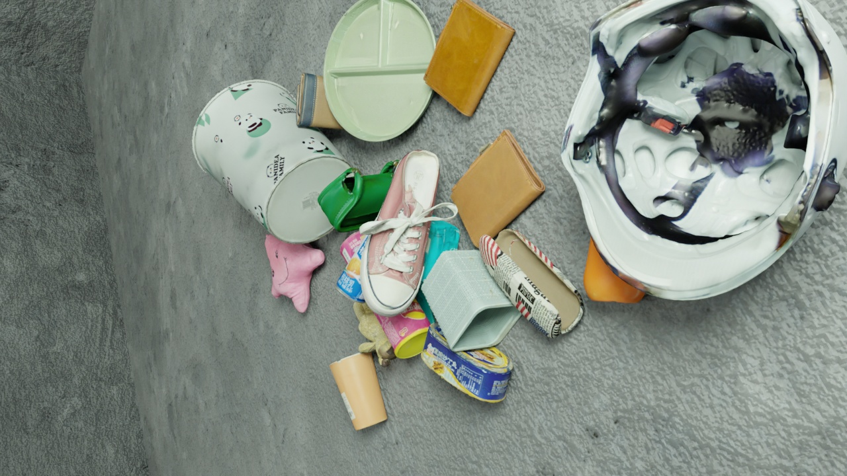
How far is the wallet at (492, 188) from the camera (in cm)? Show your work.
Endpoints: (461, 221), (528, 159)
Real span ~ 12.2 cm
Span in the image = sqrt((528 - 461)**2 + (221 - 159)**2) = 91 px
Focal length ~ 610 px
Depth = focal length * real span / span in the image = 610 * 12.2 / 91 = 81.8 cm
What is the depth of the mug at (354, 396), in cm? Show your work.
Endpoints: (349, 356), (374, 424)
Real span ~ 12.9 cm
Span in the image = sqrt((374 - 349)**2 + (424 - 356)**2) = 72 px
Depth = focal length * real span / span in the image = 610 * 12.9 / 72 = 109.3 cm
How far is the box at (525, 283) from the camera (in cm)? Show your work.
Endpoints: (484, 234), (572, 329)
Real span ~ 16.0 cm
Span in the image = sqrt((572 - 484)**2 + (329 - 234)**2) = 129 px
Depth = focal length * real span / span in the image = 610 * 16.0 / 129 = 75.7 cm
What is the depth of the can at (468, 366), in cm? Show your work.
Endpoints: (423, 348), (509, 382)
Real span ~ 12.8 cm
Span in the image = sqrt((509 - 423)**2 + (382 - 348)**2) = 92 px
Depth = focal length * real span / span in the image = 610 * 12.8 / 92 = 84.9 cm
